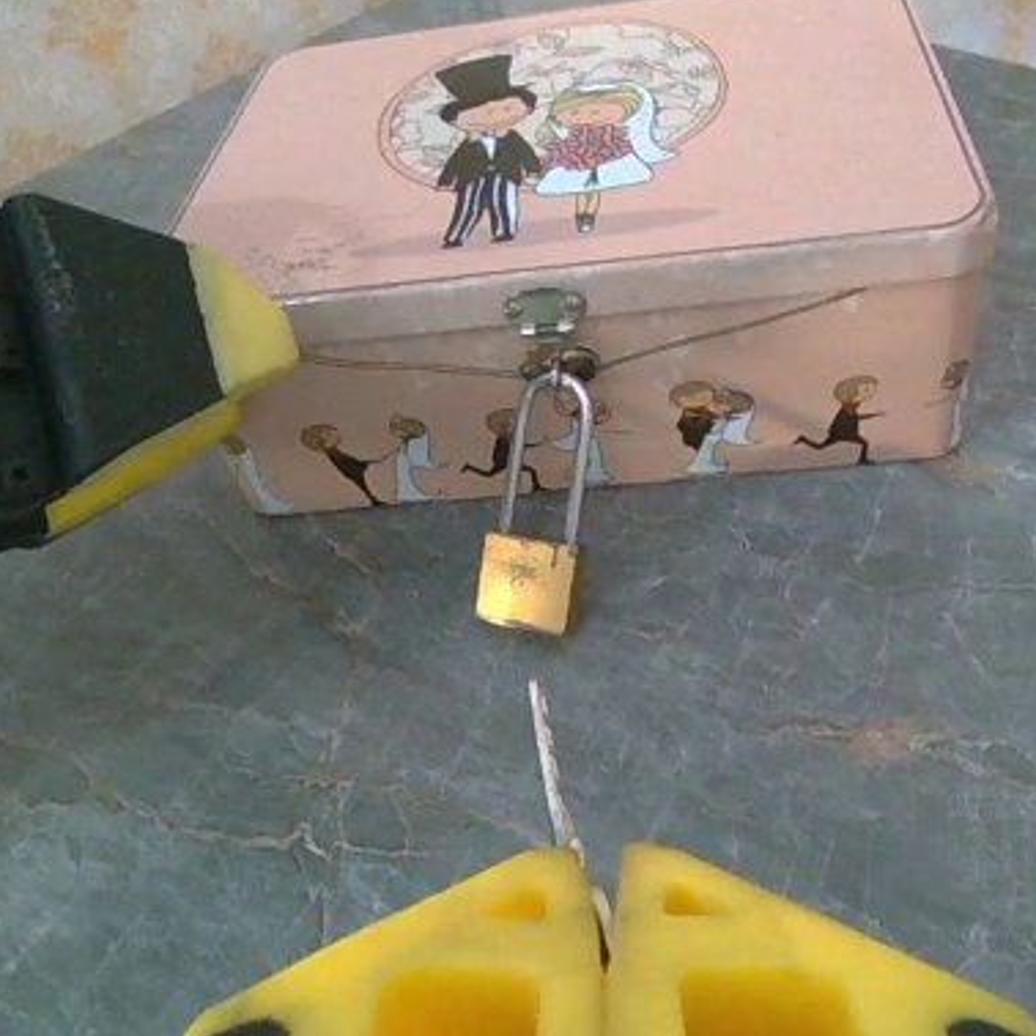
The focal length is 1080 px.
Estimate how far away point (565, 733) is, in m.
0.287
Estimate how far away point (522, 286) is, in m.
0.290
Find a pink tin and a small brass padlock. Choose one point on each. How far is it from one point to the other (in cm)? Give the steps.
Pink tin: pixel (738, 179), depth ≈ 30.5 cm
Small brass padlock: pixel (530, 579), depth ≈ 30.2 cm
Offset across the image ≈ 12.8 cm
Depth offset = 30.5 − 30.2 = 0.3 cm
Distance = √(offset across the image² + depth offset²) = √(12.8² + 0.3²) = 12.8 cm
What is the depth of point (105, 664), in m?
0.327
